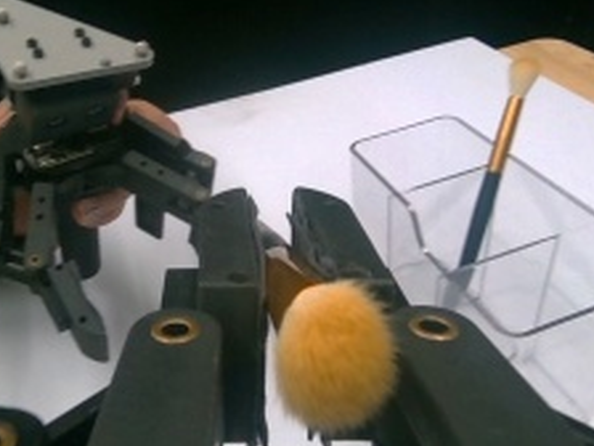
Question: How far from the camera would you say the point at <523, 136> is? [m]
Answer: 0.482 m or so.

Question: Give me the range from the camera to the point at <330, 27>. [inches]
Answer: Maybe 43.5 in.

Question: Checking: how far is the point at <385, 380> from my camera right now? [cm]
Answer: 6.4 cm.

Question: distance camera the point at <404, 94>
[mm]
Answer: Maybe 556 mm.

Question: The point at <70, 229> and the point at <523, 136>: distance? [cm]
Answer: They're about 35.8 cm apart.

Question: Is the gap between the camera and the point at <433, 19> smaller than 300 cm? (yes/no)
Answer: Yes.

